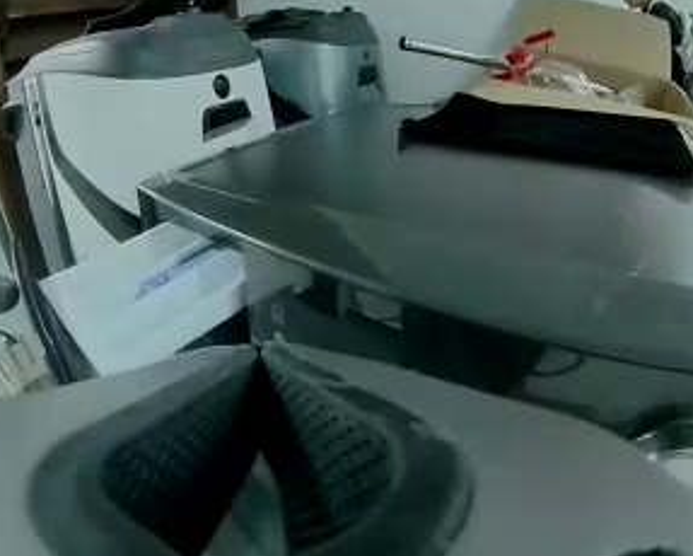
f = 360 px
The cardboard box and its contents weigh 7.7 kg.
What distance separates the white tray at pixel 146,279 from the point at 505,20?

Between the white tray at pixel 146,279 and the point at 505,20, the distance is 150.6 cm.

Tell me if the white tray at pixel 146,279 is beyond 47 cm from the camera.

no

Compute the depth of the point at 208,286 in camera coordinates.

The point at 208,286 is at a depth of 29.1 cm.

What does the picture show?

A gripper with two dark textured pads points toward a dark, shiny table with an open cardboard box on it, with bulky white and grey machines behind.

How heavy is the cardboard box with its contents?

7.7 kg

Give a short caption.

Gripper beside a dark shiny table

The point at 498,221 — depth?

The camera depth at the point at 498,221 is 25.8 cm.

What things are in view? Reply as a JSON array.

["gripper with textured pads", "dark shiny table", "open cardboard box", "black item", "red item", "clear plastic", "metallic rod", "white machine", "grey machine", "white box"]

